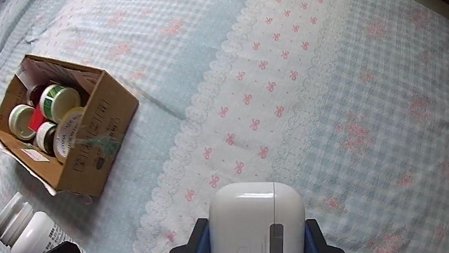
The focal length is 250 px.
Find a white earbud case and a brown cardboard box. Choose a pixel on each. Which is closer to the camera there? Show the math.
White earbud case: at (255, 219), depth ≈ 10.5 cm
Brown cardboard box: at (110, 107), depth ≈ 29.7 cm
Compare the depths: 10.5 < 29.7
Closer: white earbud case
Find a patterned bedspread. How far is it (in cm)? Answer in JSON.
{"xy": [294, 72], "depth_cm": 34.2}
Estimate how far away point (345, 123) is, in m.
0.318
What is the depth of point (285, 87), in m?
0.337
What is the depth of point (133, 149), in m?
0.343
